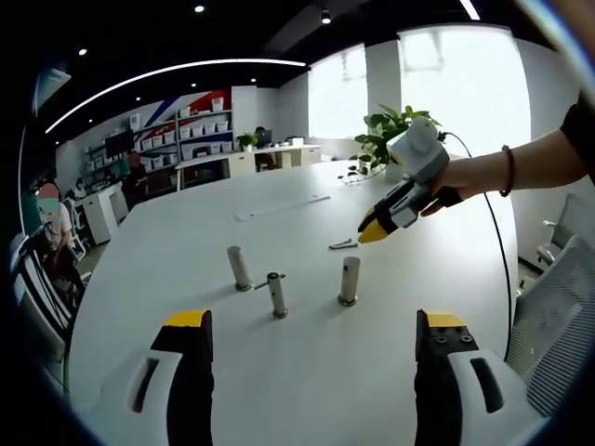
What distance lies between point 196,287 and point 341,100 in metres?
3.930

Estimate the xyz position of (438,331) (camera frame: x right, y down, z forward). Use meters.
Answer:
(0.063, 0.051, 0.071)

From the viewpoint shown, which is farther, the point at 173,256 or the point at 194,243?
the point at 194,243

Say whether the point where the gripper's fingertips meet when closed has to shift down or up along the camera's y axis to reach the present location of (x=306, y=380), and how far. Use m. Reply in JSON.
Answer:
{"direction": "down", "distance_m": 0.088}

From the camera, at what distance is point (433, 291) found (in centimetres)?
23.7

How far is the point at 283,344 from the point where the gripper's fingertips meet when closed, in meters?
0.103

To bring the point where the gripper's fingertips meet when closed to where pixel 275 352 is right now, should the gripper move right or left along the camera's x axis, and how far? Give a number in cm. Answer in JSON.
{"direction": "left", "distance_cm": 3.9}

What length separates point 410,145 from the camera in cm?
20.5

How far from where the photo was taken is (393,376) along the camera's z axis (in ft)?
0.453

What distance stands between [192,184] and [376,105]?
13.711ft

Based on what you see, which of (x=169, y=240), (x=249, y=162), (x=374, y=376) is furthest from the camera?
(x=249, y=162)

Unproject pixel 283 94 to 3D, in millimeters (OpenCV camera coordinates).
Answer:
(-737, -3695, 4575)

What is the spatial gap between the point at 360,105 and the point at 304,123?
5.652ft

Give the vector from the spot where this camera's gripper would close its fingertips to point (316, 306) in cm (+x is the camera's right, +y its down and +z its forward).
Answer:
(0.5, 4.2, 12.0)

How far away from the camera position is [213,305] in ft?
0.757

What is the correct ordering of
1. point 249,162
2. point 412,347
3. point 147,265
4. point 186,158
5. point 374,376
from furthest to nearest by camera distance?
1. point 186,158
2. point 249,162
3. point 147,265
4. point 412,347
5. point 374,376

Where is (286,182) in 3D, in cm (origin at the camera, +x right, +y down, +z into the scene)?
(-9.6, -18.6, 81.6)

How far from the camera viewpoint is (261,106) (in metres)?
4.621

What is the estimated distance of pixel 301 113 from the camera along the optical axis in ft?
13.869

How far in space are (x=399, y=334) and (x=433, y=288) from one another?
10.6 centimetres

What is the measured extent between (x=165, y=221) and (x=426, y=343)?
26.26 inches

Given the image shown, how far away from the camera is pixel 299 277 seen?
28.8cm

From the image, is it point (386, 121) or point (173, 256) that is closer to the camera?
point (173, 256)

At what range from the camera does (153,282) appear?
25.7cm

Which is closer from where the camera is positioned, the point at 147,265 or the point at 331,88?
the point at 147,265

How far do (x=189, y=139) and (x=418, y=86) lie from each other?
192.64 inches

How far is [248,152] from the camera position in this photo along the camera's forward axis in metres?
2.673
